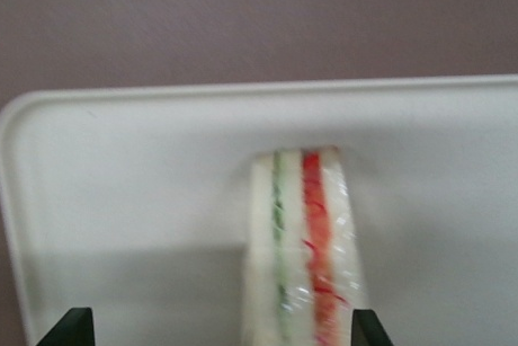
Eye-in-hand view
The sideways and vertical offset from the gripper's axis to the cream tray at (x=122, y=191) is 0.067 m left and 0.027 m up.
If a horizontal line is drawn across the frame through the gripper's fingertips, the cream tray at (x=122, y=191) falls above it.
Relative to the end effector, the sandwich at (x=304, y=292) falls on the right.
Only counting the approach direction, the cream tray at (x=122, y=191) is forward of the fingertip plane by 0.099 m.
